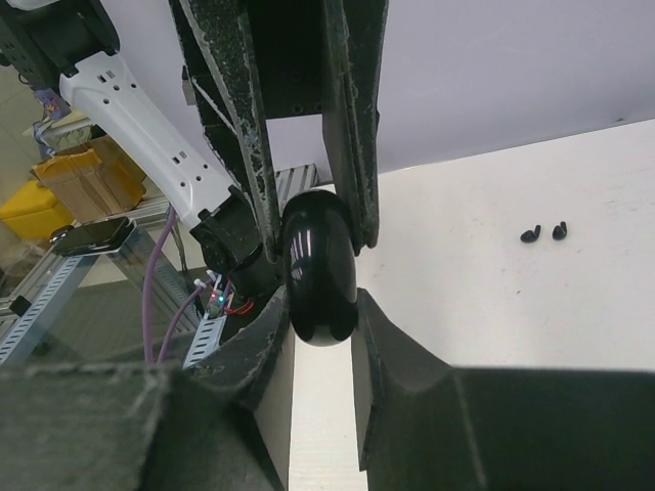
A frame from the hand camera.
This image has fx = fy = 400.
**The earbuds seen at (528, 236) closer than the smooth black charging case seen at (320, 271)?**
No.

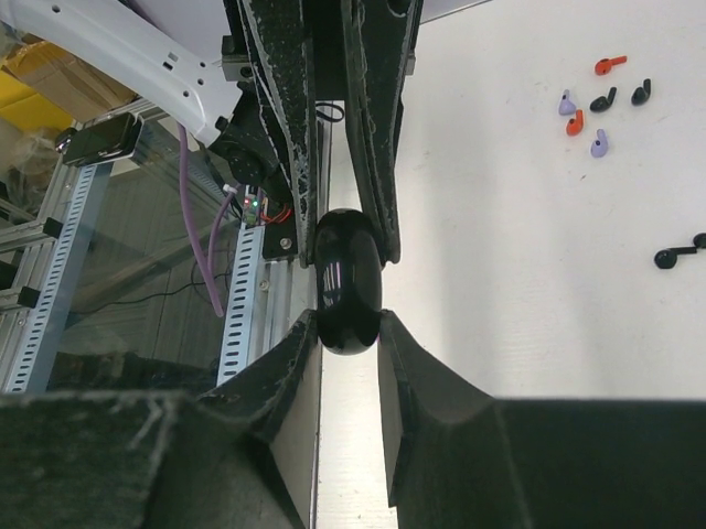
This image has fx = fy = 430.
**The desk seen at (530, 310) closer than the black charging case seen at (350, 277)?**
No.

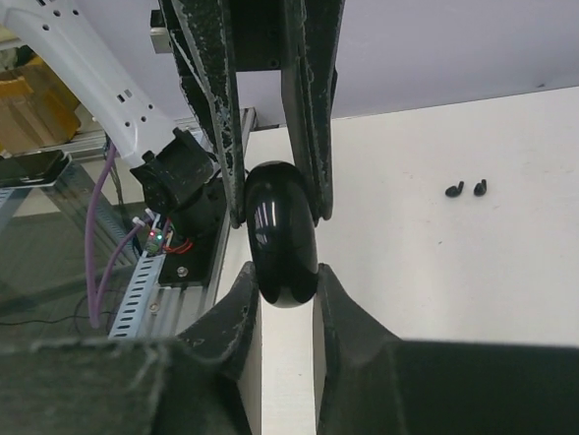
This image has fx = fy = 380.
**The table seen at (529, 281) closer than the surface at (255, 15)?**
No.

